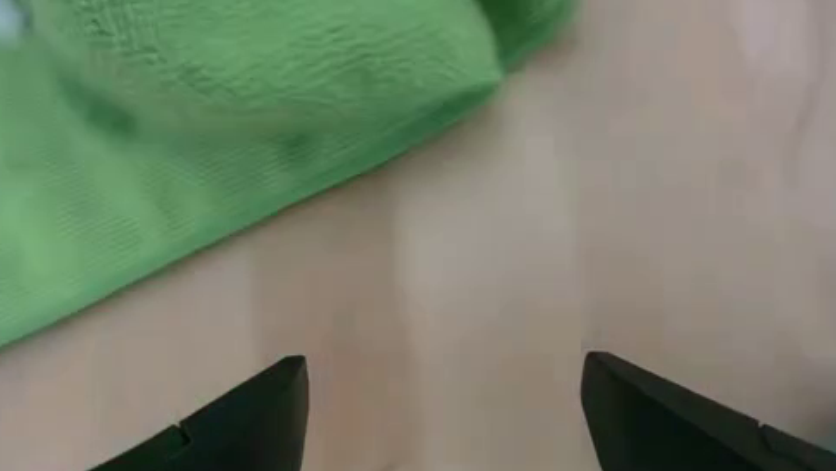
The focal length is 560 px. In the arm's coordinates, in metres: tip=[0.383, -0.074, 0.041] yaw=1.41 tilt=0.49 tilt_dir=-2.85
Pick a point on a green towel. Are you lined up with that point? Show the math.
Green towel: pixel (56, 157)
Spot straight below the gripper: (468, 360)
Offset right in the image ≈ -0.137 m
Offset up in the image ≈ 0.066 m
Image right, in the arm's axes = (cos(yaw), sin(yaw)) = (cos(1.41), sin(1.41)) = (0.160, 0.987)
Image up, in the arm's axes = (-sin(yaw), cos(yaw)) = (-0.987, 0.160)
Move = offset right × image right + offset up × image up = -0.137 × (0.160, 0.987) + 0.066 × (-0.987, 0.160) = (-0.087, -0.125) m
Target = tip + move = (0.383, -0.074) + (-0.087, -0.125) = (0.296, -0.199) m
Distance to move = √((-0.087)² + (-0.125)²) = 0.152 m
Lined up (within 0.02 m)? 0.152 ≥ 0.02, so no
